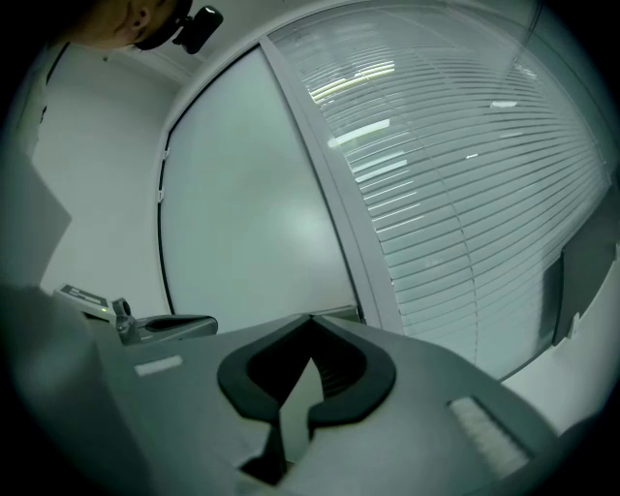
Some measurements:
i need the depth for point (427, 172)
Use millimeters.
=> ~199 mm.
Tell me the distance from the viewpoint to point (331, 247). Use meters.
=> ~0.274 m.
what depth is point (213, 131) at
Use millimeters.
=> ~431 mm.
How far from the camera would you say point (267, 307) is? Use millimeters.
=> ~324 mm.
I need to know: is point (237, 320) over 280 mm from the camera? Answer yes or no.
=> Yes.
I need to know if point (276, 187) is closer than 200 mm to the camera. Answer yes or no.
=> No.
